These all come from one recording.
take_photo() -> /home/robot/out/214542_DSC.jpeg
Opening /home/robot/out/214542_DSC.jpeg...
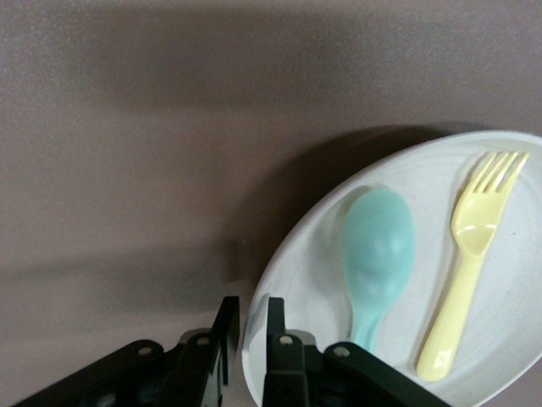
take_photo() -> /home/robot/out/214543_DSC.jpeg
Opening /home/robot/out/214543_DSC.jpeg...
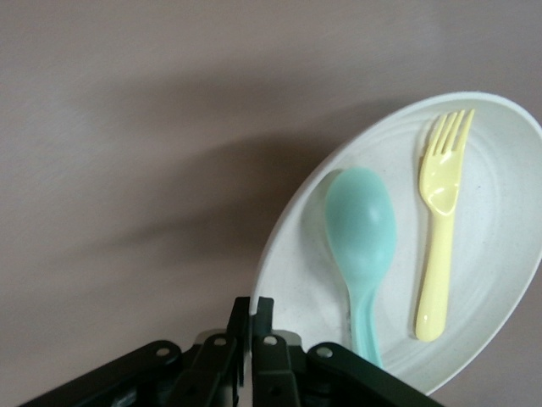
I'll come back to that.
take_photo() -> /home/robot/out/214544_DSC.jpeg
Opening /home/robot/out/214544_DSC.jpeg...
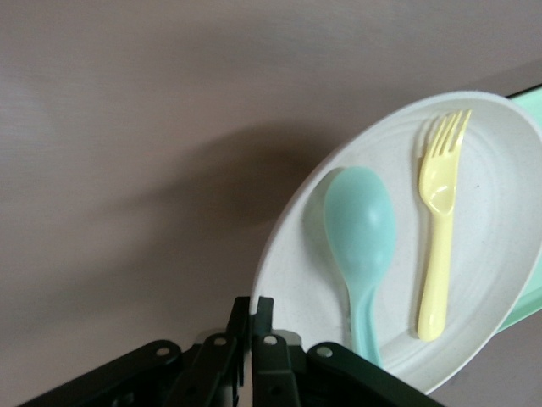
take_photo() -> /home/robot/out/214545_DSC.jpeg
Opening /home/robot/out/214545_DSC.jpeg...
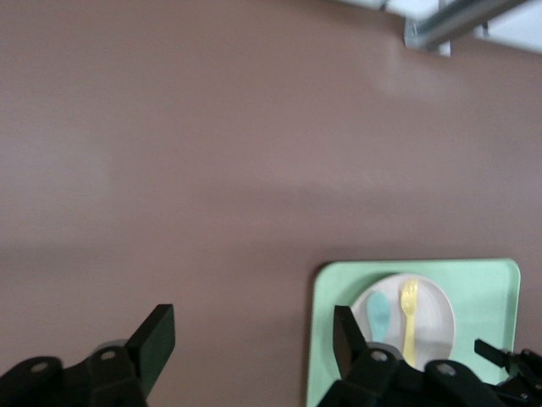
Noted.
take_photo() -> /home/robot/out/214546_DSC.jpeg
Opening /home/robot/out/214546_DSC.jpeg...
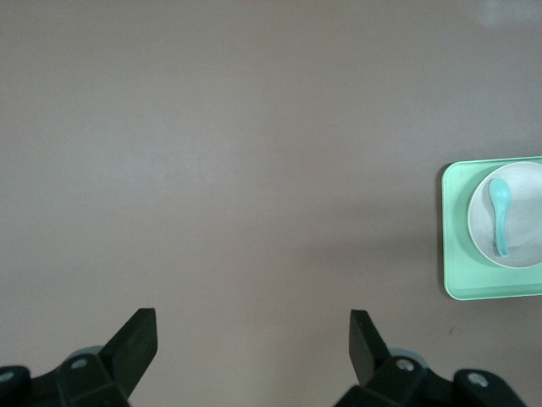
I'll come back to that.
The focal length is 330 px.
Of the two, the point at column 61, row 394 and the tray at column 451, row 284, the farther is the tray at column 451, row 284.
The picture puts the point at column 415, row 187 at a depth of 62 cm.
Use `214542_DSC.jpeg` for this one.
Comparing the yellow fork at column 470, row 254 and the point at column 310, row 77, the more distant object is the yellow fork at column 470, row 254.
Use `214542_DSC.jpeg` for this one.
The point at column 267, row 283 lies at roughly 15 cm from the camera.
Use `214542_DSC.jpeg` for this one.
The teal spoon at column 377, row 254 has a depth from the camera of 15 cm.
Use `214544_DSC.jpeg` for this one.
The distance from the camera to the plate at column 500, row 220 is 21 cm.
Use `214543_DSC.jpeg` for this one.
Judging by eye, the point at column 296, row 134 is 22 cm from the camera.
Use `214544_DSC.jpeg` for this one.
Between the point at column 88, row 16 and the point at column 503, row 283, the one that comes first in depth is the point at column 88, row 16.
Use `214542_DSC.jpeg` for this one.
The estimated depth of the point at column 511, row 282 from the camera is 20 cm.
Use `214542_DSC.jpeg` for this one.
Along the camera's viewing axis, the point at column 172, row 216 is 14 cm out.
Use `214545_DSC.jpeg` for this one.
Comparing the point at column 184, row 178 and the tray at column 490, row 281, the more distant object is the tray at column 490, row 281.
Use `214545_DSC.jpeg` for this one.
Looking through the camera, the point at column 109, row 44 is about 37 cm away.
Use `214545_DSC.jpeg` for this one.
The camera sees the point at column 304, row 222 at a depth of 45 cm.
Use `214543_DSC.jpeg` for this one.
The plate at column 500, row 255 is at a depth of 22 cm.
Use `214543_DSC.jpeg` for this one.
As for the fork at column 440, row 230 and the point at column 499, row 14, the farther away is the point at column 499, row 14.
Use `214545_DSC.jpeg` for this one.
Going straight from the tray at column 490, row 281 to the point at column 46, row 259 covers 65 cm.
